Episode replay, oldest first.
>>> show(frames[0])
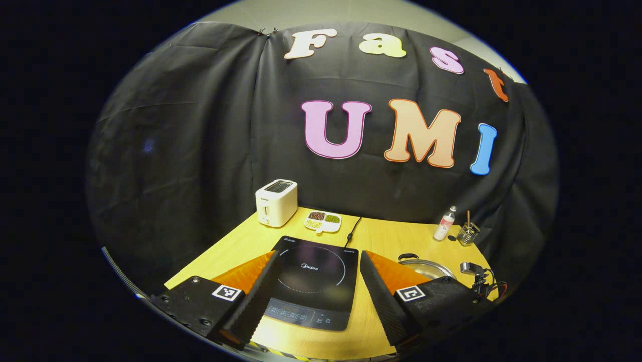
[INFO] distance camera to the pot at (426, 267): 33 centimetres.
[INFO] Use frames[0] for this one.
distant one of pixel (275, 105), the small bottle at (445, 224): Pixel (275, 105).
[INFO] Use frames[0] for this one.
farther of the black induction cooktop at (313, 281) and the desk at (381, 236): The desk.
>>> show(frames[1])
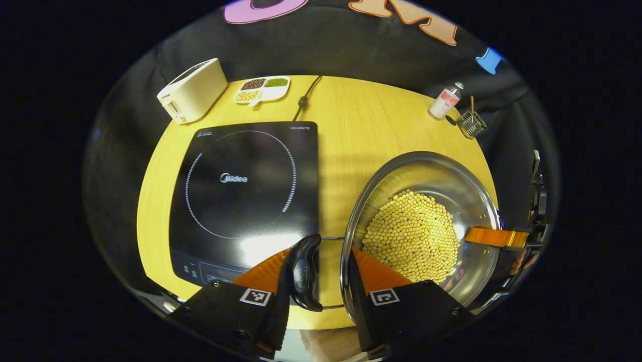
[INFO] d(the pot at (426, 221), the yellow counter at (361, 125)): 27 centimetres.
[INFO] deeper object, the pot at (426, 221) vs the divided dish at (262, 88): The divided dish.
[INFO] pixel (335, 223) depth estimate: 26 centimetres.
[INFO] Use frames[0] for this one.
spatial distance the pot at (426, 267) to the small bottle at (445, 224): 28 centimetres.
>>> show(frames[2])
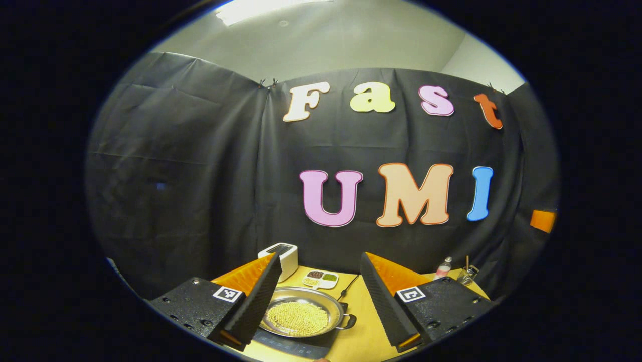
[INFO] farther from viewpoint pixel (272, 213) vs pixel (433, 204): Pixel (272, 213).
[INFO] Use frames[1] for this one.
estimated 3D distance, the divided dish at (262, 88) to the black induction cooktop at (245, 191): 35 centimetres.
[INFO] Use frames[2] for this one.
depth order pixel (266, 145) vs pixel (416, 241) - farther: Pixel (266, 145).
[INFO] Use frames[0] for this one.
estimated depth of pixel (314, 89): 59 centimetres.
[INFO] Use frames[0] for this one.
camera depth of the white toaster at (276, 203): 56 centimetres.
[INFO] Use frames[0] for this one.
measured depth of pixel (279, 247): 44 centimetres.
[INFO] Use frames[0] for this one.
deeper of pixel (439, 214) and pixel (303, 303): Pixel (439, 214).
